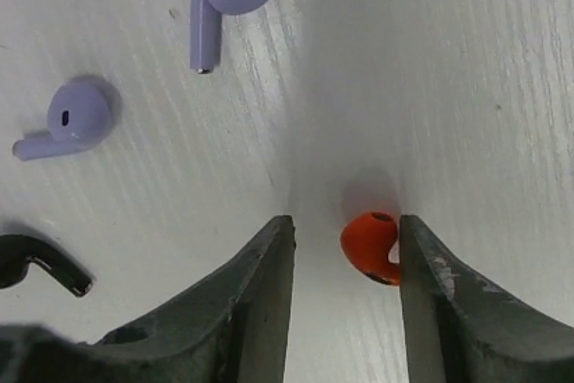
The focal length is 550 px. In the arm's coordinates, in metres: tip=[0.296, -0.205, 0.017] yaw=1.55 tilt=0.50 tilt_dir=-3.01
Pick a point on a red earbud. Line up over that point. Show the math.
Red earbud: pixel (369, 235)
Where the gripper would land: (343, 225)
Gap right in the image ~ 0.007 m
Gap up in the image ~ -0.002 m
Image right, in the arm's axes = (cos(yaw), sin(yaw)) = (cos(1.55), sin(1.55)) = (0.021, 1.000)
Image up, in the arm's axes = (-sin(yaw), cos(yaw)) = (-1.000, 0.021)
Move = gap right * image right + gap up * image up = 0.007 * (0.021, 1.000) + (-0.002) * (-1.000, 0.021) = (0.002, 0.007) m
Goal = tip + move = (0.296, -0.205) + (0.002, 0.007) = (0.298, -0.198) m
Distance to move = sqrt(0.002**2 + 0.007**2) = 0.007 m
Lined up before the move (within 0.02 m)? 0.007 < 0.02, so yes
